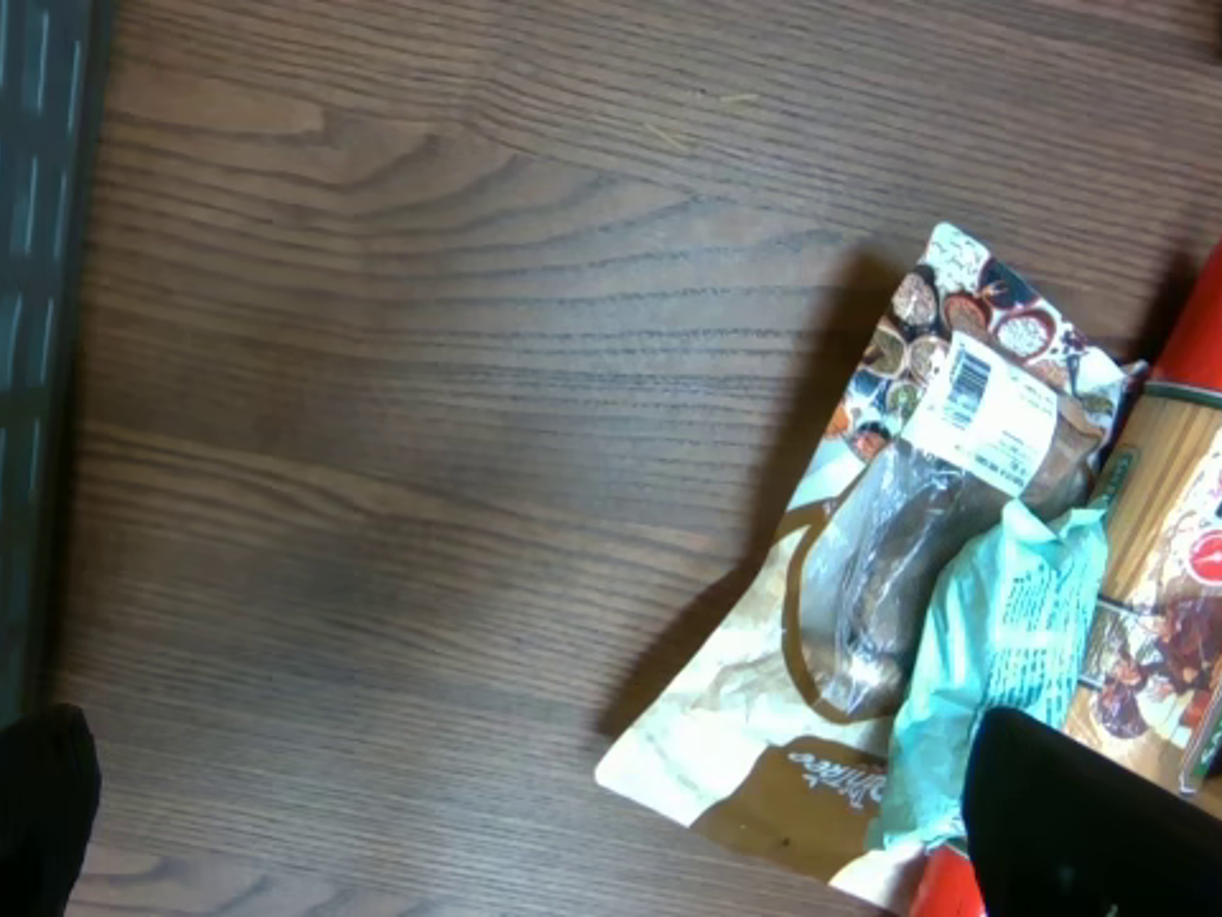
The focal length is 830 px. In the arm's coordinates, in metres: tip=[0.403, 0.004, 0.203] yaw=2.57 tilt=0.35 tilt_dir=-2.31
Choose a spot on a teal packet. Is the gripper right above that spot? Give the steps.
Teal packet: pixel (1017, 587)
Where the gripper would land: (483, 490)
Offset right in the picture ≈ 0.169 m
Offset up in the picture ≈ -0.023 m
Picture right, in the arm's axes = (cos(yaw), sin(yaw)) = (cos(2.57), sin(2.57)) = (-0.841, 0.541)
Picture up, in the arm's axes = (-sin(yaw), cos(yaw)) = (-0.541, -0.841)
Move = offset right × picture right + offset up × picture up = 0.169 × (-0.841, 0.541) + (-0.023) × (-0.541, -0.841) = (-0.130, 0.111) m
Target = tip + move = (0.403, 0.004) + (-0.130, 0.111) = (0.273, 0.115) m
Distance to move = √((-0.130)² + 0.111²) = 0.171 m
Lined up (within 0.02 m)? 0.171 ≥ 0.02, so no
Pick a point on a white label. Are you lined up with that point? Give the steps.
White label: pixel (983, 419)
Where the gripper would land: (483, 490)
Offset right in the picture ≈ 0.162 m
Offset up in the picture ≈ 0.029 m
Picture right, in the arm's axes = (cos(yaw), sin(yaw)) = (cos(2.57), sin(2.57)) = (-0.841, 0.541)
Picture up, in the arm's axes = (-sin(yaw), cos(yaw)) = (-0.541, -0.841)
Move = offset right × picture right + offset up × picture up = 0.162 × (-0.841, 0.541) + 0.029 × (-0.541, -0.841) = (-0.152, 0.063) m
Target = tip + move = (0.403, 0.004) + (-0.152, 0.063) = (0.251, 0.067) m
Distance to move = √((-0.152)² + 0.063²) = 0.165 m
Lined up (within 0.02 m)? 0.165 ≥ 0.02, so no
